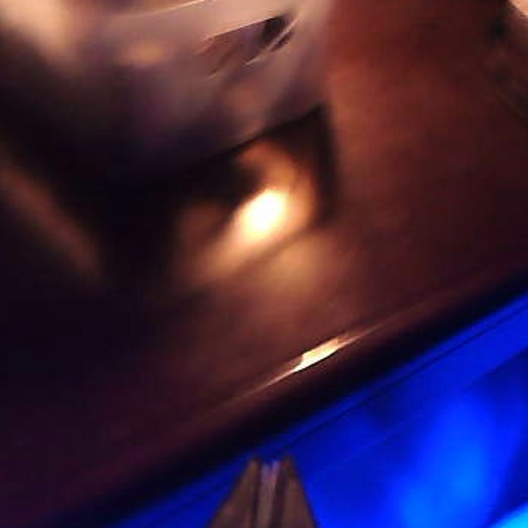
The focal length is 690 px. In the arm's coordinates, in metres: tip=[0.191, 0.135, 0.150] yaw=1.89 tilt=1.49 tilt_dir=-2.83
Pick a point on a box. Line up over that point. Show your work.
Box: pixel (160, 20)
Spot straight below the gripper: below the picture
Gap right in the picture ≈ -0.064 m
Gap up in the picture ≈ 0.215 m
Picture right, in the arm's axes = (cos(yaw), sin(yaw)) = (cos(1.89), sin(1.89)) = (-0.314, 0.949)
Picture up, in the arm's axes = (-sin(yaw), cos(yaw)) = (-0.949, -0.314)
Move = gap right × picture right + gap up × picture up = -0.064 × (-0.314, 0.949) + 0.215 × (-0.949, -0.314) = (-0.184, -0.128) m
Goal = tip + move = (0.191, 0.135) + (-0.184, -0.128) = (0.007, 0.007) m
Distance to move = √((-0.184)² + (-0.128)²) = 0.224 m
Already lined up (within 0.02 m)? 0.224 ≥ 0.02, so no
